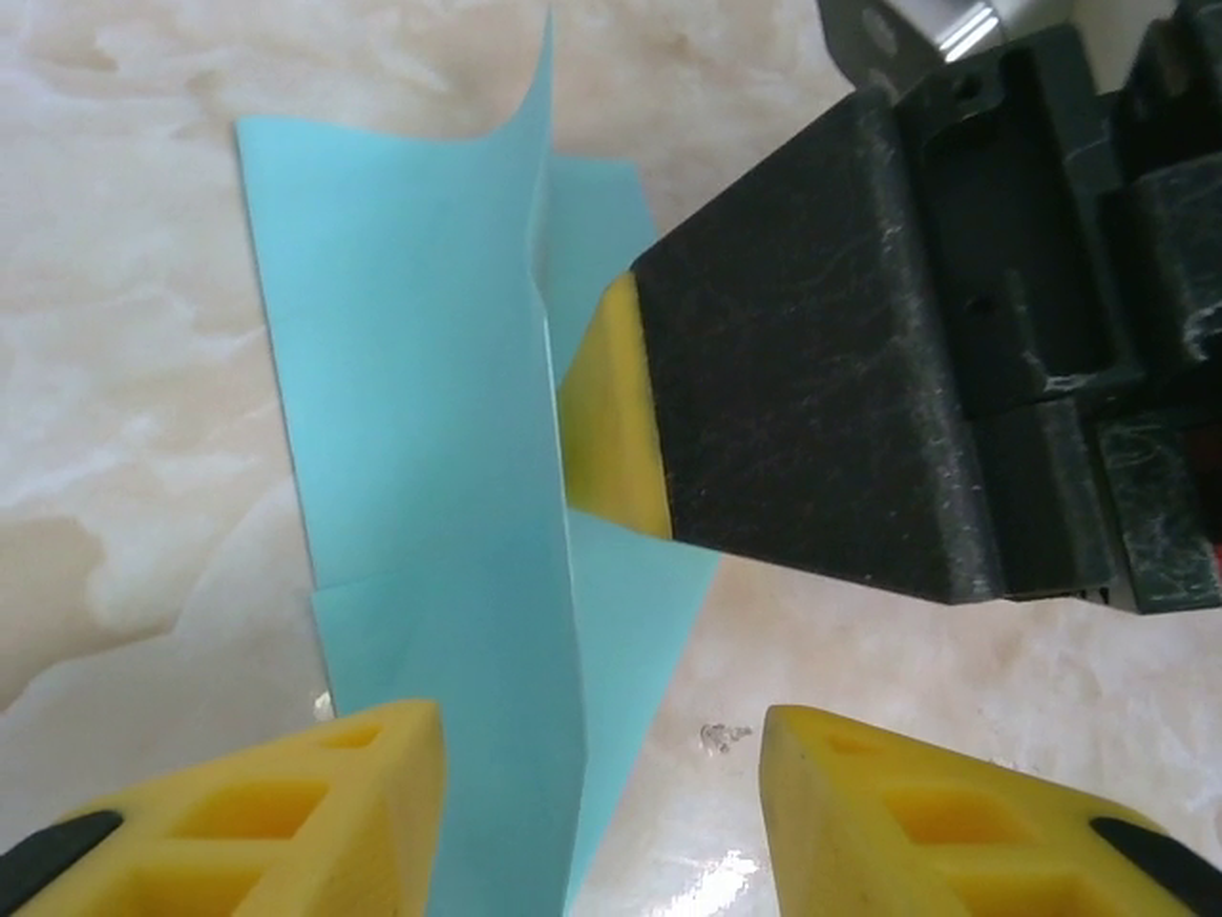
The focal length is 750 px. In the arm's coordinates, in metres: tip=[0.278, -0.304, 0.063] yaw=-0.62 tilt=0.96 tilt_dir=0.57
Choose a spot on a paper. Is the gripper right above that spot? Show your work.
Paper: pixel (417, 258)
Spot straight below the gripper: (475, 752)
Offset right in the picture: about -0.022 m
Offset up in the picture: about 0.098 m
Picture right, in the arm's axes = (cos(yaw), sin(yaw)) = (cos(-0.62), sin(-0.62)) = (0.814, -0.581)
Picture up, in the arm's axes = (-sin(yaw), cos(yaw)) = (0.581, 0.814)
Move = offset right * picture right + offset up * picture up = -0.022 * (0.814, -0.581) + 0.098 * (0.581, 0.814) = (0.039, 0.093) m
New position = tip + move = (0.278, -0.304) + (0.039, 0.093) = (0.317, -0.211) m
Distance to move = sqrt(0.039^2 + 0.093^2) = 0.101 m
Lined up (within 0.02 m)? 0.101 >= 0.02, so no
